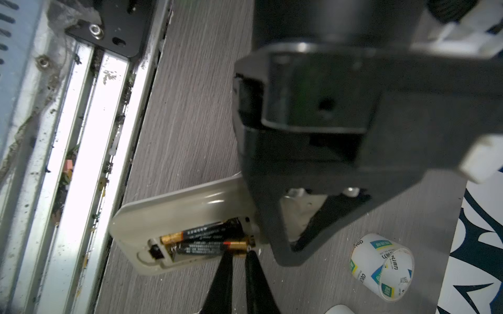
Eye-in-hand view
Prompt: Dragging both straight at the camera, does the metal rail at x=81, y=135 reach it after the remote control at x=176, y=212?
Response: yes

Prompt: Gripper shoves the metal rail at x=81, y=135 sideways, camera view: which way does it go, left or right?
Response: left

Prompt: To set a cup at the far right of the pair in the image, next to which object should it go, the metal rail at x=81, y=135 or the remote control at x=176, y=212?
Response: the remote control

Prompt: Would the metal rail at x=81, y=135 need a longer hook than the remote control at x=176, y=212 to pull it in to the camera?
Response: yes

